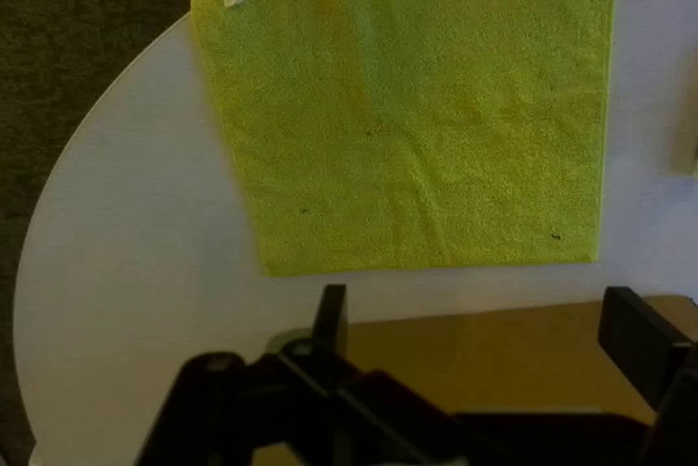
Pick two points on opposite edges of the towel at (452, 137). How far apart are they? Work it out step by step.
Real size ≈ 37.1 cm
Edge pixels: (226, 137), (604, 137)
Size in pixels = 604 - 226 = 378 px
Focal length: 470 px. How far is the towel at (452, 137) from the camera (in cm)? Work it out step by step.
Distance = focal length × real size / size in pixels = 470 × 37.1 / 378 = 46.1 cm
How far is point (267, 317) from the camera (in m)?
0.58
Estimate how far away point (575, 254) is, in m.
0.52
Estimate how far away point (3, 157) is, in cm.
137.6
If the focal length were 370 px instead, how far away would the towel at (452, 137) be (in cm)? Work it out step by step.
Distance = focal length × real size / size in pixels = 370 × 37.1 / 378 = 36.3 cm
